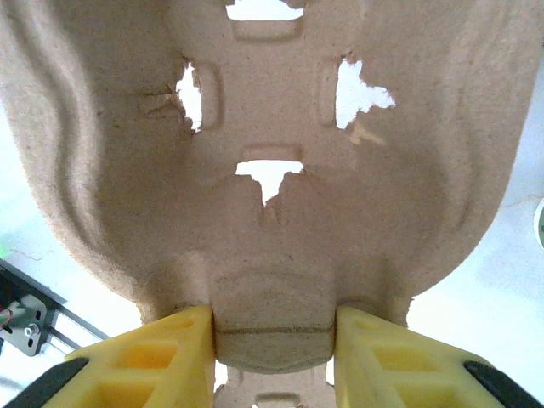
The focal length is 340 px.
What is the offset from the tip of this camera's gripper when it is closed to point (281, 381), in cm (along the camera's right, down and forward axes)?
(0.2, 2.0, 0.6)

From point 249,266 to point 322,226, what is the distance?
24 mm

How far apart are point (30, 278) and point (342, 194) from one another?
401mm

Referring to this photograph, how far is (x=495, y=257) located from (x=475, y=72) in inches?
8.14

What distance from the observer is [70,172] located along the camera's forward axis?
71 millimetres

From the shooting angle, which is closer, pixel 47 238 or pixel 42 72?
pixel 42 72

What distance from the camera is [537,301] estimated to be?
0.223 metres

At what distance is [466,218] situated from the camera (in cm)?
7.7

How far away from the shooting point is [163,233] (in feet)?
0.290

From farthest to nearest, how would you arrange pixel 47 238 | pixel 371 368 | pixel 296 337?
pixel 47 238 > pixel 296 337 > pixel 371 368

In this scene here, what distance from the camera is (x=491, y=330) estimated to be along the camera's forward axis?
23.3cm

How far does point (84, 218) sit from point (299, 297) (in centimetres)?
5.3

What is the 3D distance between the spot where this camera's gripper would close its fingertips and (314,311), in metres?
0.016

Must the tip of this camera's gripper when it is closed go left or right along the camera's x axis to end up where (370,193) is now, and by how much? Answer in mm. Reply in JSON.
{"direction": "right", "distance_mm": 26}

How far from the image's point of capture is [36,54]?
0.063 meters

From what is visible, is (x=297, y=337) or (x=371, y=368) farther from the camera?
(x=297, y=337)

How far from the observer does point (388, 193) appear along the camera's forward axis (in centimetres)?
8.8

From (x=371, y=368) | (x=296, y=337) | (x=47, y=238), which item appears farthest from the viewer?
(x=47, y=238)

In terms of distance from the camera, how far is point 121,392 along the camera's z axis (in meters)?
0.060

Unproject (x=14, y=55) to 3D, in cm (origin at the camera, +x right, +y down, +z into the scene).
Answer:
(-4.7, -2.7, 6.1)

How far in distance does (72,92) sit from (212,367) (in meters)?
0.074

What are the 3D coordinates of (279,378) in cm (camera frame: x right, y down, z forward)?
(0.3, 5.2, 9.9)

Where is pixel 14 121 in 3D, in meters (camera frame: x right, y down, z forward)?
(-0.050, -0.016, 0.065)

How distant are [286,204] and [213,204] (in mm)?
21

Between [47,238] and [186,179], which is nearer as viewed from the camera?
[186,179]

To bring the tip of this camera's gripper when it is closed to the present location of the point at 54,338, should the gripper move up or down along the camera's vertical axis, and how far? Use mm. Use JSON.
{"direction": "down", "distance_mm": 114}

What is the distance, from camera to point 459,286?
237mm
